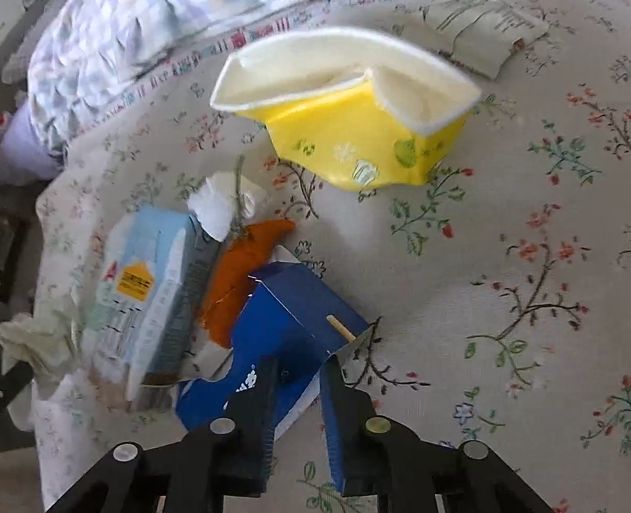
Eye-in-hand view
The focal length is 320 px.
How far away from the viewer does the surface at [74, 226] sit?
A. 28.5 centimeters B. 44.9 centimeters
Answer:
A
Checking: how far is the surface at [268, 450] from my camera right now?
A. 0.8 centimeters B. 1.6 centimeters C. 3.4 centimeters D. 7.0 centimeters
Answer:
D
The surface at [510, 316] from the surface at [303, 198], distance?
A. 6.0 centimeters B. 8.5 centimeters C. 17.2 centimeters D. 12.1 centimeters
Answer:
D
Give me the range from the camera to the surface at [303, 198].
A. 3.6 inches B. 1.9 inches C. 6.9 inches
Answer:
C
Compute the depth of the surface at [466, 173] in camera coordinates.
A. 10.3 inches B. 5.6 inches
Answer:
B
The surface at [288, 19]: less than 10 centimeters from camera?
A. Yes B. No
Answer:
B
